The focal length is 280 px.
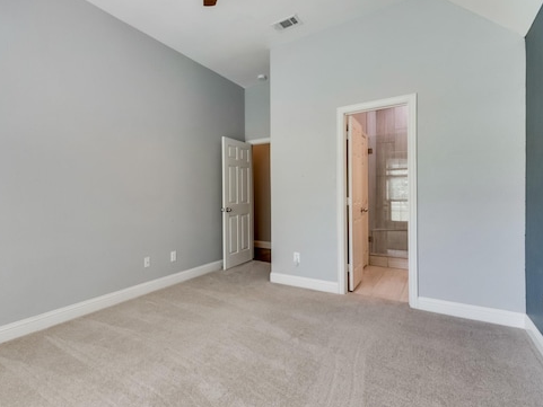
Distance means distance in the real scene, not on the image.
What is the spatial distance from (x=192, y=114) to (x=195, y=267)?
211 cm

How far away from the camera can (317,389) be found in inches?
67.1

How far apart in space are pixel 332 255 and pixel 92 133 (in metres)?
2.85

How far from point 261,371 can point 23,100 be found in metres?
2.74

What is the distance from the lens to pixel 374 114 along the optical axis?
201 inches

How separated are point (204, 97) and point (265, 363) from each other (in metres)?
3.42

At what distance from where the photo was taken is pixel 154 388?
162 centimetres

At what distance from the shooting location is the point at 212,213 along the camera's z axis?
4143 millimetres

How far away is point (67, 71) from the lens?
2.35m

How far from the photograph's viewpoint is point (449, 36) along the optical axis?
276 cm

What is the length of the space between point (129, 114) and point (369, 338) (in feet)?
10.2

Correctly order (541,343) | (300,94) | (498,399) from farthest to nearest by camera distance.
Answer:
(300,94) → (541,343) → (498,399)

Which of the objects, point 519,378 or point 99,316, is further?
point 99,316

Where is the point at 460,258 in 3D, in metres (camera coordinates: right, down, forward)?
(1.66, 0.49, 2.81)

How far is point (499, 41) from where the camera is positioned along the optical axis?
8.53 feet

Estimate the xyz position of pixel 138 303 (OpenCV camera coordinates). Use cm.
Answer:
(-140, 104, 283)

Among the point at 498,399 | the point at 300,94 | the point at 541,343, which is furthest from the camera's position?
the point at 300,94

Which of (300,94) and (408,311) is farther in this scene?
(300,94)

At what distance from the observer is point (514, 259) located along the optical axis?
2652mm

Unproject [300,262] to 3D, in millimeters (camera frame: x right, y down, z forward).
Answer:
(319, 698, 3525)

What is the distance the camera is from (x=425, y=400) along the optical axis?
1.68 metres

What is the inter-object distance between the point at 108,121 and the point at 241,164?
2135mm

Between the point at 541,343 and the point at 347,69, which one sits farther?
the point at 347,69
